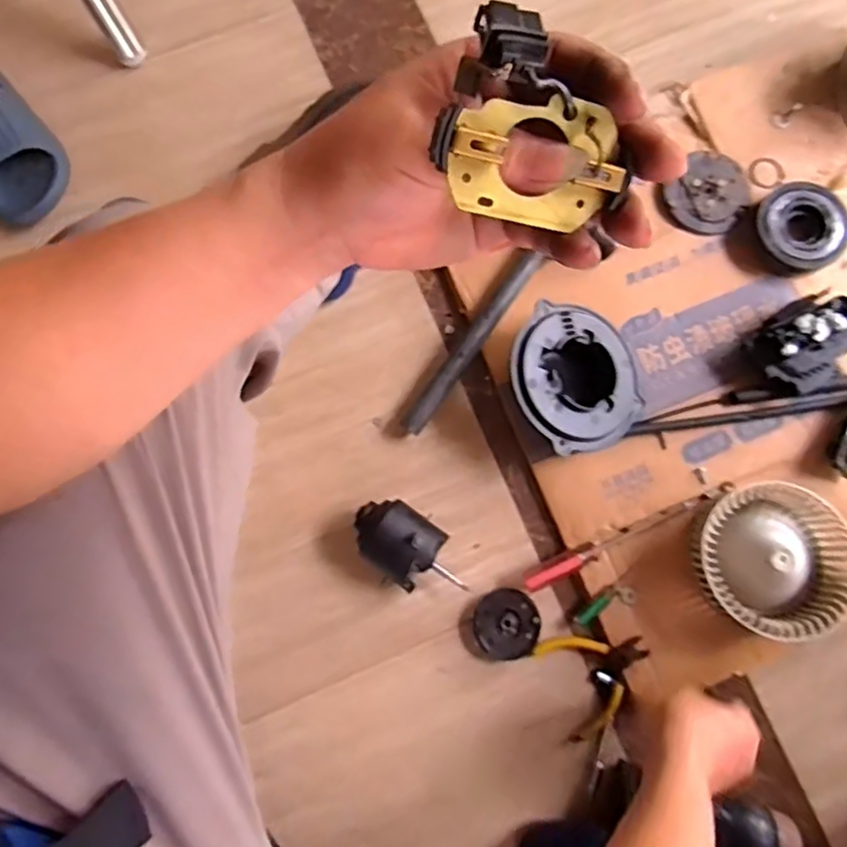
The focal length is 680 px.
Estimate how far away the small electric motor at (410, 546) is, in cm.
72.1
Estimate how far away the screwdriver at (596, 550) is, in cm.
71.7
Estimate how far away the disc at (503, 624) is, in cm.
71.8
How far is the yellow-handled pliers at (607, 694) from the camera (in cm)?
70.3
